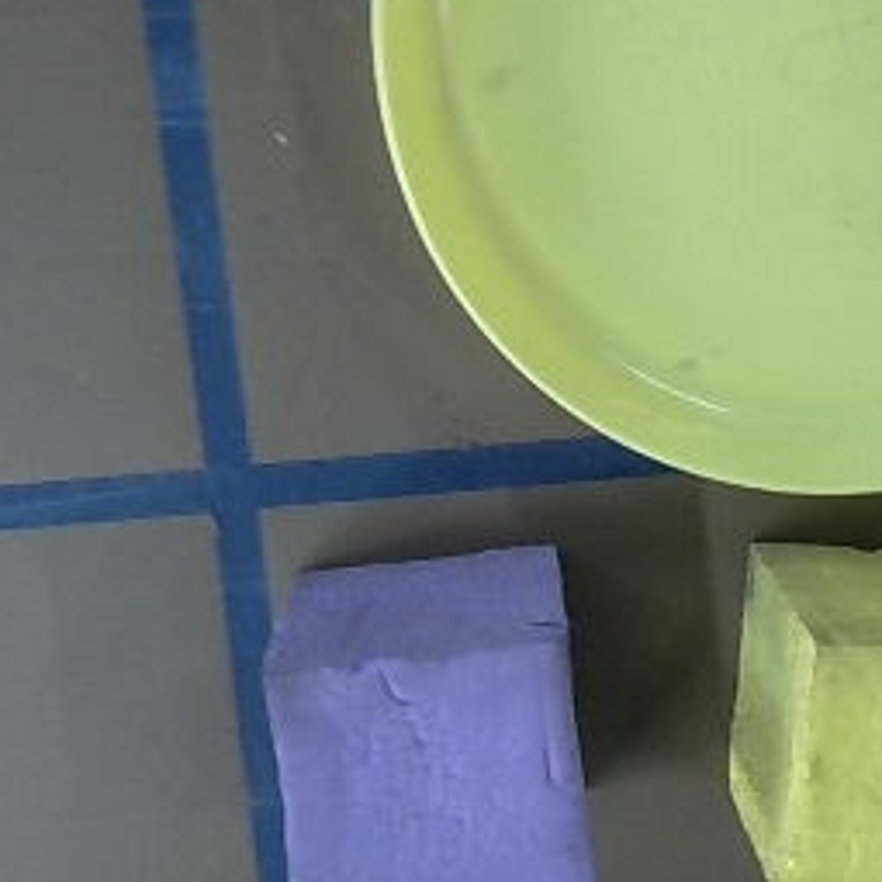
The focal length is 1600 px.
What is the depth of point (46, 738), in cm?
35.3
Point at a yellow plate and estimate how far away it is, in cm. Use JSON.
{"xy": [856, 25], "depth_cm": 31.5}
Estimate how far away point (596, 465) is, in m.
0.343
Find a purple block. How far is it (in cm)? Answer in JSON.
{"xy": [416, 676], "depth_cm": 29.3}
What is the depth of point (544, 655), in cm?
29.0
